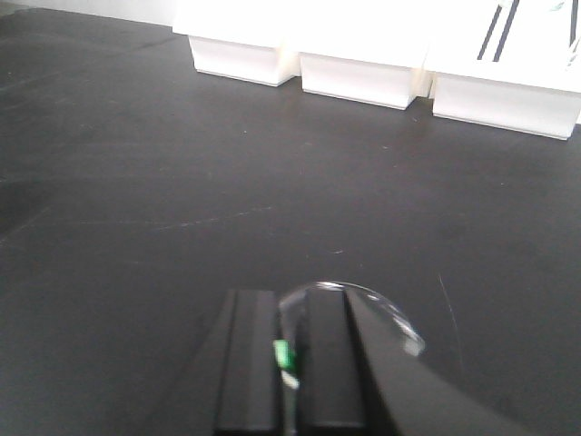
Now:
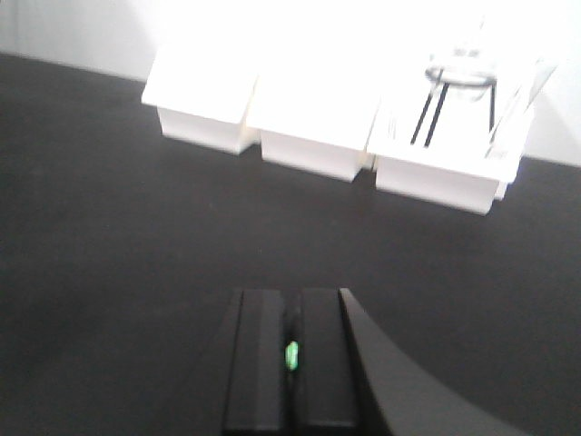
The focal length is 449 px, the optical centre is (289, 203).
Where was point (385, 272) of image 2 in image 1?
[445, 194]
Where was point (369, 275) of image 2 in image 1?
[426, 196]
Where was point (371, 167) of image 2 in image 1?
[428, 93]
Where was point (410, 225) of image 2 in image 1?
[475, 150]
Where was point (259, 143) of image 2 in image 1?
[299, 74]
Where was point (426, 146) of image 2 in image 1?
[495, 60]
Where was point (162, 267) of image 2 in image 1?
[187, 184]
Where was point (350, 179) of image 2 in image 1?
[403, 106]
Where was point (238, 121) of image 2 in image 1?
[275, 45]
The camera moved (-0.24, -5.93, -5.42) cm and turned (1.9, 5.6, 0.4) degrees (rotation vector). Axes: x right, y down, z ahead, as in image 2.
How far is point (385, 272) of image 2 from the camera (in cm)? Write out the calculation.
Match in image 1: (445, 194)
Lens distortion: small
Without the rotation = (445, 194) rotated by (-1.9, -5.6, -0.4) degrees = (397, 208)
Disparity in y = 208 - 272 = -64 px
Pixels from centre = 208 - 203 = 5 px
Depth = (focal length * move down - pixels from centre * move ahead) / disparity = (449 * (-5.93) - 5 * (-5.42)) / (-64) = (-2662.57 - (-27.1)) / (-64) = -2635.47 / (-64) = 41.2 cm
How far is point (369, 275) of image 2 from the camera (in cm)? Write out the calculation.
Match in image 1: (426, 196)
Lens distortion: small
Without the rotation = (426, 196) rotated by (-1.9, -5.6, -0.4) degrees = (379, 210)
Disparity in y = 210 - 275 = -65 px
Pixels from centre = 210 - 203 = 7 px
Depth = (focal length * move down - pixels from centre * move ahead) / disparity = (449 * (-5.93) - 7 * (-5.42)) / (-65) = (-2662.57 - (-37.94)) / (-65) = -2624.63 / (-65) = 40.4 cm
